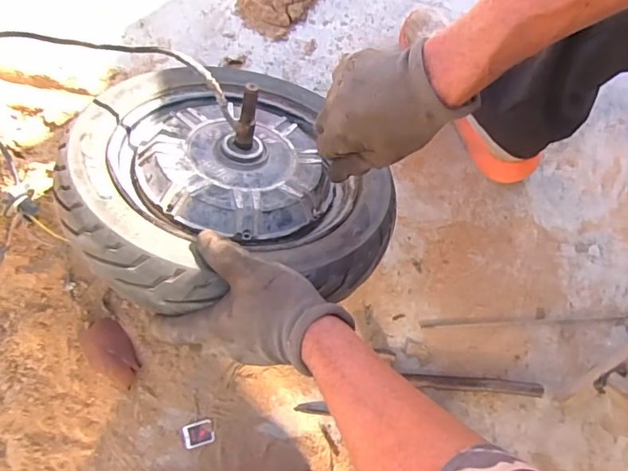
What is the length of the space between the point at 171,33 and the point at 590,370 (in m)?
0.747

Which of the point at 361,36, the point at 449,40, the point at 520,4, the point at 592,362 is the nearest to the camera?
the point at 520,4

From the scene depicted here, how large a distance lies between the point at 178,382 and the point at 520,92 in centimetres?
53.5

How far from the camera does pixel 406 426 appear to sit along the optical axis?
296 mm

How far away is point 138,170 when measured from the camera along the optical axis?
496 millimetres

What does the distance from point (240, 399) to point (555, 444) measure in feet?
1.319

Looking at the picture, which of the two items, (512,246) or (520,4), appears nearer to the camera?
(520,4)

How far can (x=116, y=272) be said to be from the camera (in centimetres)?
41.9

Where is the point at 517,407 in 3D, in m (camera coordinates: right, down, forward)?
(0.263, 0.222, 0.625)

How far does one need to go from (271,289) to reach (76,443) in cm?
39.4

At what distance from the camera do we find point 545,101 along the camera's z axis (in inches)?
20.88

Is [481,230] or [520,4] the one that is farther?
[481,230]

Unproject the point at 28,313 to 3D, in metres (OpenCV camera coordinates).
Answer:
(-0.353, 0.097, 0.599)

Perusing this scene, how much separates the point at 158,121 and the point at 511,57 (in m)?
0.381

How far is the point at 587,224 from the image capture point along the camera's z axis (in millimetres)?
678

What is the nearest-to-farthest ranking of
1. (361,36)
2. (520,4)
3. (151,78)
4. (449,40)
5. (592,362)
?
(520,4), (449,40), (151,78), (592,362), (361,36)

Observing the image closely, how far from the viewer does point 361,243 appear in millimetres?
472

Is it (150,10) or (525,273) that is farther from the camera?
(150,10)

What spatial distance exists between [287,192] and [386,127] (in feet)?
0.463

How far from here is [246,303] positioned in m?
0.390

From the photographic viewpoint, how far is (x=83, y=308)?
2.043 ft

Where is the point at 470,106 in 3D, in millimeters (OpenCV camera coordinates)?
(125, -104, 389)

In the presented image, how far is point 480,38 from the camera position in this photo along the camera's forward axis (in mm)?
344
